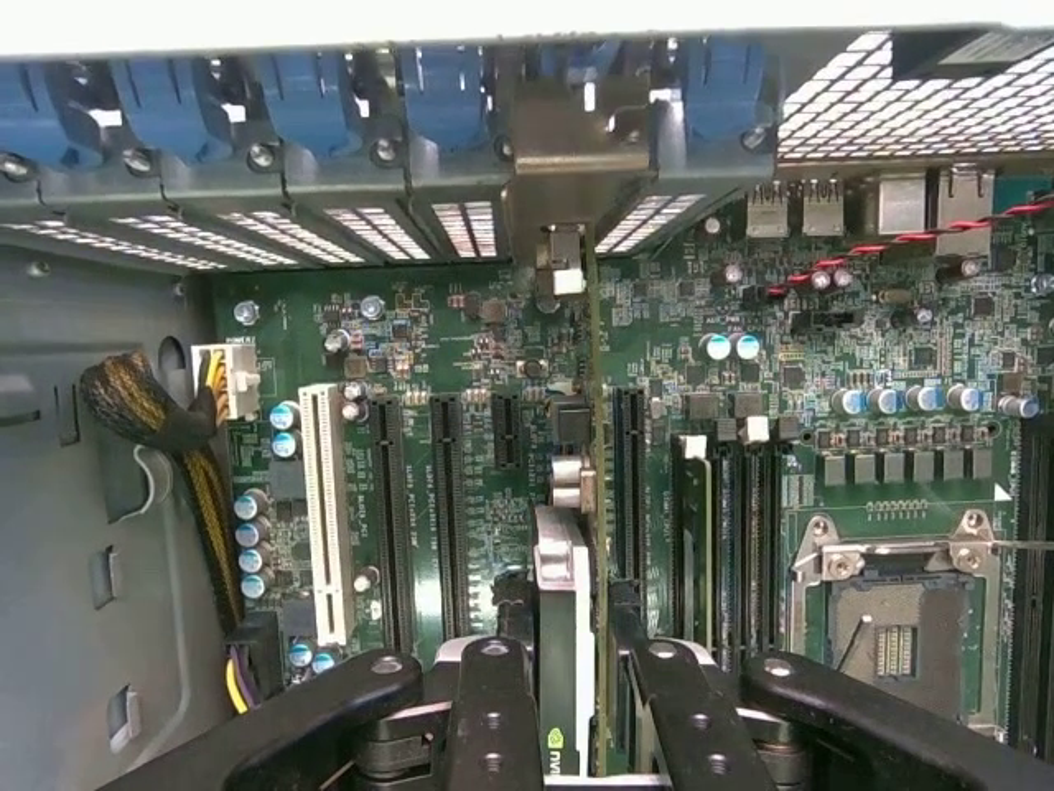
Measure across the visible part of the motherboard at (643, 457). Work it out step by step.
Physical size ~ 27.7 cm
Opposite edges: (229, 433), (1018, 479)
Size in pixels = sqrt((1018 - 229)**2 + (479 - 433)**2) = 790 px
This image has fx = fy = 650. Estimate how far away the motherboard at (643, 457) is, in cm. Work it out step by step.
Depth = focal length * physical size / size in pixels = 650 * 27.7 / 790 = 22.8 cm
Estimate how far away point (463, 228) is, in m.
0.151
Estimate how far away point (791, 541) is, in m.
0.228
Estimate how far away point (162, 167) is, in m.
0.106
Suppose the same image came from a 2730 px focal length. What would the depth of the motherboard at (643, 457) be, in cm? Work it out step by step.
Depth = focal length * physical size / size in pixels = 2730 * 27.7 / 790 = 95.7 cm
